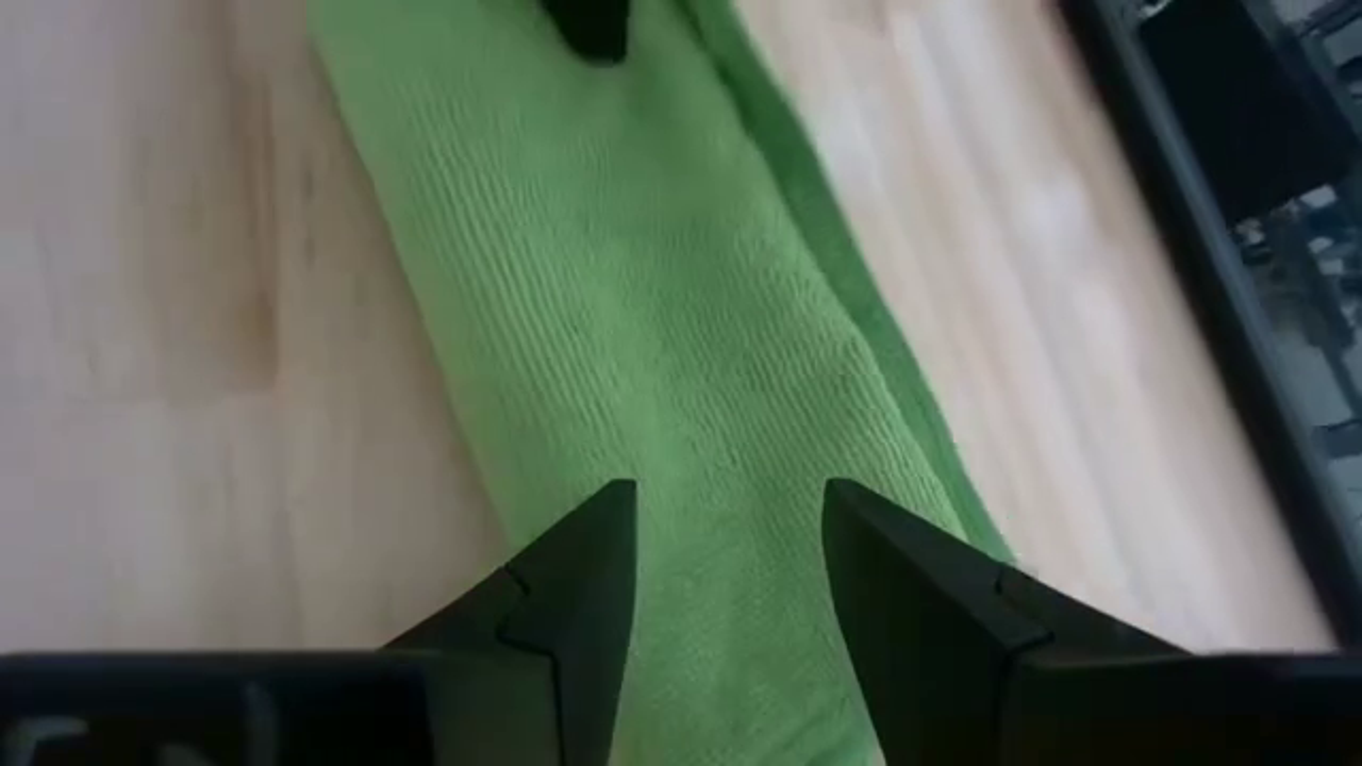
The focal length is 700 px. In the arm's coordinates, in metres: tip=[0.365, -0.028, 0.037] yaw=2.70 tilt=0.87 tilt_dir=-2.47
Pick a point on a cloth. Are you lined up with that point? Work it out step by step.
Cloth: pixel (724, 562)
Where the gripper would land, going straight down: (659, 536)
Gap right in the picture ≈ 0.014 m
Gap up in the picture ≈ -0.004 m
Picture right, in the arm's axes = (cos(yaw), sin(yaw)) = (cos(2.70), sin(2.70)) = (-0.904, 0.427)
Picture up, in the arm's axes = (-sin(yaw), cos(yaw)) = (-0.427, -0.904)
Move = gap right · picture right + gap up · picture up = 0.014 · (-0.904, 0.427) + (-0.004) · (-0.427, -0.904) = (-0.011, 0.010) m
New position = tip + move = (0.365, -0.028) + (-0.011, 0.010) = (0.354, -0.018) m
Length of the move = √((-0.011)² + 0.010²) = 0.015 m
Lined up (within 0.02 m)? 0.015 < 0.02, so yes
